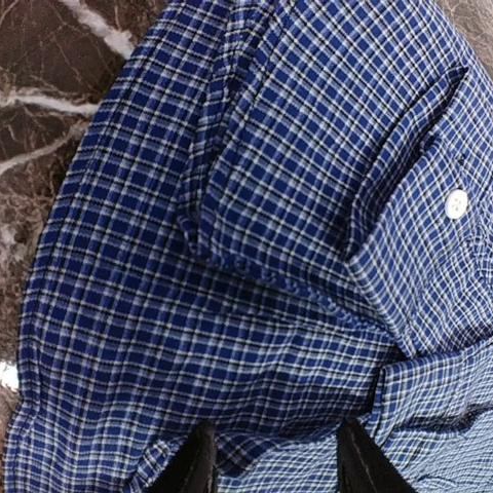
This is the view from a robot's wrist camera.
Input: To close the sideways distance to the white button seen at column 457, row 199, should the arm shift right or left as seen by the wrist camera?
Options: left | right
Output: right
Input: Which word, left or right, makes 'the white button seen at column 457, row 199 is not to the ___ of the gripper' false from the camera's view?
Options: left | right
Output: right
